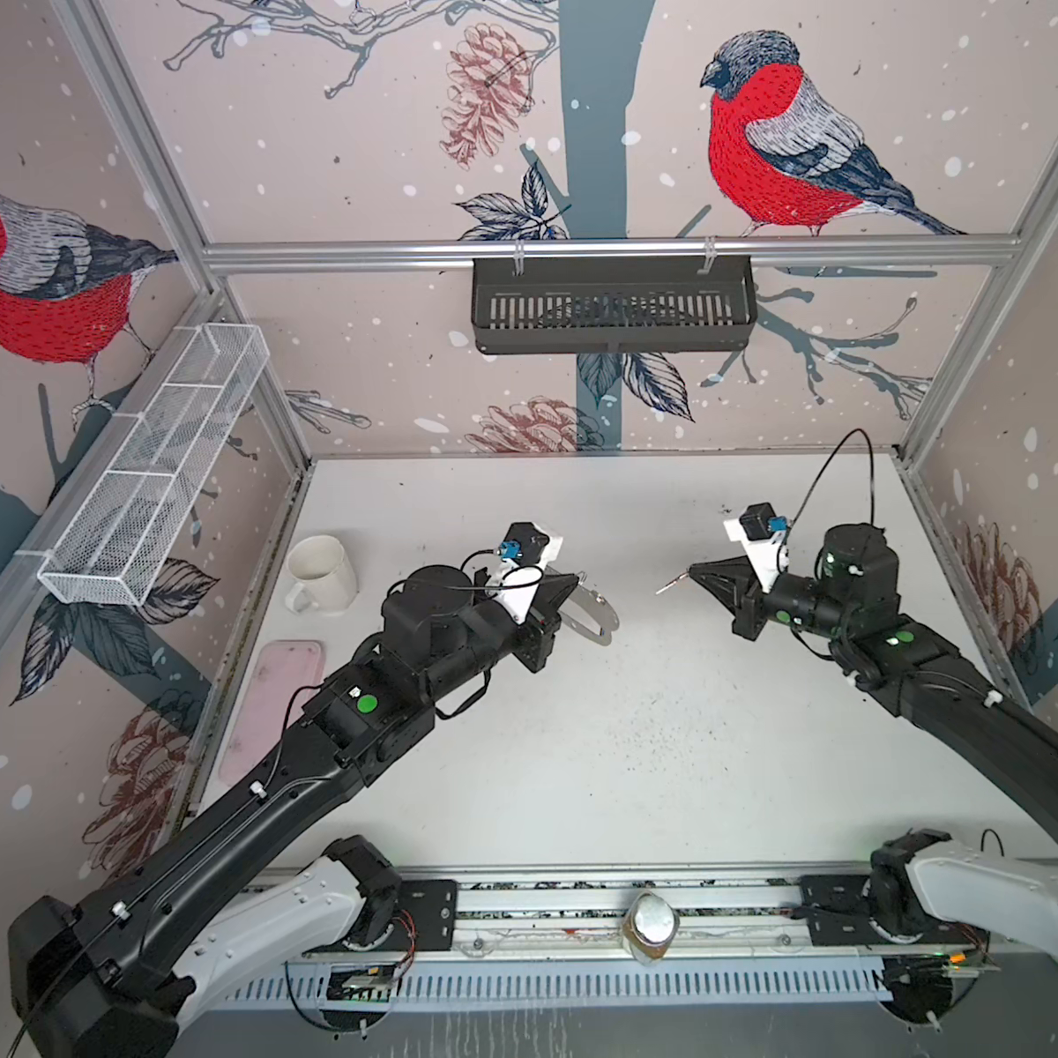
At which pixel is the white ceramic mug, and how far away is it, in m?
(323, 575), 0.940 m
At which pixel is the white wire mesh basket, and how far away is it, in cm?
(164, 449), 82.9 cm
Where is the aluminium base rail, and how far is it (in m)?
(501, 916), 0.759 m
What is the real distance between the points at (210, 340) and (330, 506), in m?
0.356
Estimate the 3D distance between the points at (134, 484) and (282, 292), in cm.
41.4
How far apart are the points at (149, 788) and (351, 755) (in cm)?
57.5
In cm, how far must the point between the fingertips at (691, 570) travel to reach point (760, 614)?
10.4
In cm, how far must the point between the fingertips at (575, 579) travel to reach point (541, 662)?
10.6
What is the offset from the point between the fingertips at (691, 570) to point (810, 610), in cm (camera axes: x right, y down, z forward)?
10.9, 3.3, -9.6
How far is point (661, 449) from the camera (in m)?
1.286
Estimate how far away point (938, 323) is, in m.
1.070
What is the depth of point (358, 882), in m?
0.638
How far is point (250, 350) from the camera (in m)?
0.911
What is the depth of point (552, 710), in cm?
91.2
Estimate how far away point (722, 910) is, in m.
0.759
